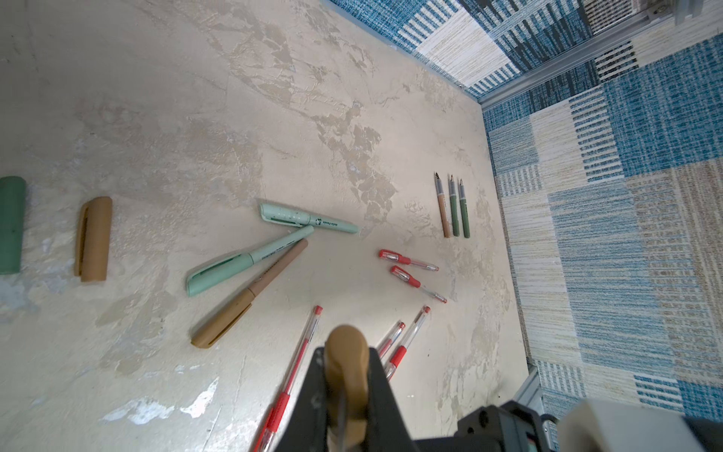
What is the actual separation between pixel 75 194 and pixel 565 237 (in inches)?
35.14

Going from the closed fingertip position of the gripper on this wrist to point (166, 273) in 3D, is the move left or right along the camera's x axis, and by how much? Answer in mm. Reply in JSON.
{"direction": "left", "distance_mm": 151}

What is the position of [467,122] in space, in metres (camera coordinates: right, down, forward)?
(0.321, -0.238, 0.672)

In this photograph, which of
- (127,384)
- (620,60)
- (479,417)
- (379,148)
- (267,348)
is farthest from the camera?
(620,60)

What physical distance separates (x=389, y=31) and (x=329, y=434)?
0.600 meters

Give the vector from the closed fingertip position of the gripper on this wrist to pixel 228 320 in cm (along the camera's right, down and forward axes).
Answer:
(-10.6, 3.5, 13.3)

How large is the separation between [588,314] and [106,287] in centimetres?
89.4

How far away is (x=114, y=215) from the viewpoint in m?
0.198

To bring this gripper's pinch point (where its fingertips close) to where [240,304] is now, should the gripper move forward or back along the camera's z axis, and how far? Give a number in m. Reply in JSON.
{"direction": "forward", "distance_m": 0.141}

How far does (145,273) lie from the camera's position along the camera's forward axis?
0.670ft

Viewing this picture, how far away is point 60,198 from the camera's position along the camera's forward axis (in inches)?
7.14

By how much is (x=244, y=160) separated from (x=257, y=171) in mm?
17

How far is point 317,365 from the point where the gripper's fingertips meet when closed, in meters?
0.017

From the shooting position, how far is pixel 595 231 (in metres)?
0.605

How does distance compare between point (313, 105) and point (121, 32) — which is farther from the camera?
point (313, 105)

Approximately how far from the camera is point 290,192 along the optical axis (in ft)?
0.984

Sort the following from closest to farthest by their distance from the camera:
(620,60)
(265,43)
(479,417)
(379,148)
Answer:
1. (479,417)
2. (265,43)
3. (379,148)
4. (620,60)

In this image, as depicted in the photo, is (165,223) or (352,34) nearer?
(165,223)

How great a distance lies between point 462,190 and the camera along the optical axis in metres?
0.574

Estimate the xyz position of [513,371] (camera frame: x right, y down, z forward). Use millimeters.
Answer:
(395, 339, 600)

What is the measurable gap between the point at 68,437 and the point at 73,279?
0.096 m

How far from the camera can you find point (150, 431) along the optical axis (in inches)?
7.54

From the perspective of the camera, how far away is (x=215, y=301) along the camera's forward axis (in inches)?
9.18

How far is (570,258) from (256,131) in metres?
0.780

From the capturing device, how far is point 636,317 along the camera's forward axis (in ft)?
1.819

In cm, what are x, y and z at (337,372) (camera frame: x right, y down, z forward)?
(-0.3, 3.8, 6.7)

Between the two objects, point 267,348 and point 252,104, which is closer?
point 267,348
